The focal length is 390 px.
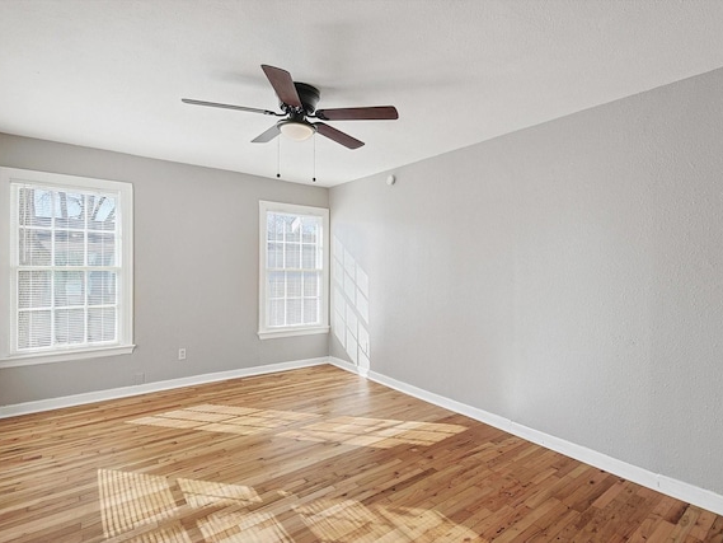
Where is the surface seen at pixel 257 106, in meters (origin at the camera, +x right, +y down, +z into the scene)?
(-0.79, -1.26, 3.00)

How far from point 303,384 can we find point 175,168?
116 inches

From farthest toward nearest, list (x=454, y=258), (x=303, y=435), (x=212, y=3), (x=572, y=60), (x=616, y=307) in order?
(x=454, y=258)
(x=303, y=435)
(x=616, y=307)
(x=572, y=60)
(x=212, y=3)

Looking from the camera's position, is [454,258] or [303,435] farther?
[454,258]

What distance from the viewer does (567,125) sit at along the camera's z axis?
2.97 meters

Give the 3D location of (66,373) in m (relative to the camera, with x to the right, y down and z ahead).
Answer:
(-2.94, 1.02, 4.01)

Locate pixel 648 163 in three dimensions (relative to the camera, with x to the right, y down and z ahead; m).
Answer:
(1.90, -0.71, 2.51)

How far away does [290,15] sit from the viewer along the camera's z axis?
194 centimetres

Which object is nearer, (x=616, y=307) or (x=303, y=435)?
(x=616, y=307)

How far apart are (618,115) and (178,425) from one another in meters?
4.31

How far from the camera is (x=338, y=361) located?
5648 millimetres

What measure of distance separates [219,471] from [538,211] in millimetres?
3103

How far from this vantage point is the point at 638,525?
6.91 feet

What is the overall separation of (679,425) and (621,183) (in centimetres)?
161

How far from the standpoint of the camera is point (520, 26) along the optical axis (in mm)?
1957

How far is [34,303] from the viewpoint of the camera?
387 centimetres

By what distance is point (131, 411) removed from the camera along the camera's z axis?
12.7ft

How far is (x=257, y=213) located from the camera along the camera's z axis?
5.19 meters

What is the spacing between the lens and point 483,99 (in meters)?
2.78

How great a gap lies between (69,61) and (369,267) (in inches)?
137

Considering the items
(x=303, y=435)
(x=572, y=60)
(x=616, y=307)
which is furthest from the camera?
(x=303, y=435)

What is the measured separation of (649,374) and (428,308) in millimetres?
2088

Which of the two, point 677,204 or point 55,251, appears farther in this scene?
point 55,251
